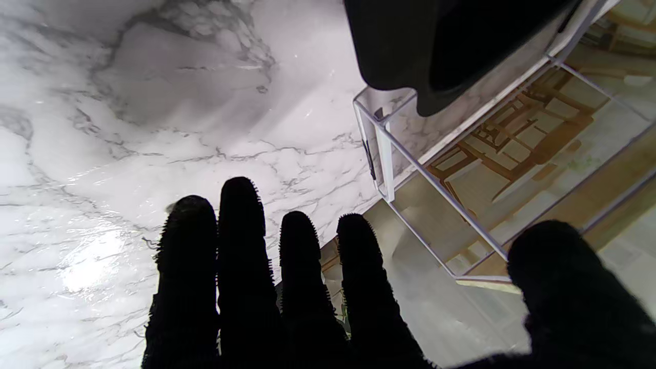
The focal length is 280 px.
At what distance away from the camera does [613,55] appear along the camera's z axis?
0.78m

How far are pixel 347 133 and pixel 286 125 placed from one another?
82 mm

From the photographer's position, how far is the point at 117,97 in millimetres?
123

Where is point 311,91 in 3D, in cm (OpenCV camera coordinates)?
(-0.6, -6.7, 19.4)

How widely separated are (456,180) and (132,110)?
83.4cm

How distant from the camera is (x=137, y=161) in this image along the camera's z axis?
153 millimetres

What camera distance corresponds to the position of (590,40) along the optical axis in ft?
2.72

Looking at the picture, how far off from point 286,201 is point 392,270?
552 mm

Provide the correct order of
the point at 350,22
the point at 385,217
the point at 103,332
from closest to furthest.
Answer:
1. the point at 350,22
2. the point at 103,332
3. the point at 385,217

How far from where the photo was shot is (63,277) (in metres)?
0.19

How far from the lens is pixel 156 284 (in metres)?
0.27

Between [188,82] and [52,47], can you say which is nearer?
[52,47]

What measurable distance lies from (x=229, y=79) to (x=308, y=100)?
0.210 ft

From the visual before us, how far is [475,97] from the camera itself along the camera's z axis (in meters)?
0.41

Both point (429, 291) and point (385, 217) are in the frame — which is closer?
point (429, 291)

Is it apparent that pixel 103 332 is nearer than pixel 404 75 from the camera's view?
No

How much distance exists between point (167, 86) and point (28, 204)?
0.294ft

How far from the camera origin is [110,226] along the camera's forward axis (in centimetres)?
17.8

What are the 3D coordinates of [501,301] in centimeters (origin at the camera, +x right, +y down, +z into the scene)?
(40.7, 25.4, 62.4)

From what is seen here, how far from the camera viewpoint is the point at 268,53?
0.495ft

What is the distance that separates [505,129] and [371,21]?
89.4 centimetres

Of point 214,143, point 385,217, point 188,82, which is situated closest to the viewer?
point 188,82

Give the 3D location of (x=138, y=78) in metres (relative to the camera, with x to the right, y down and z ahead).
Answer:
(-0.080, -0.048, 0.122)
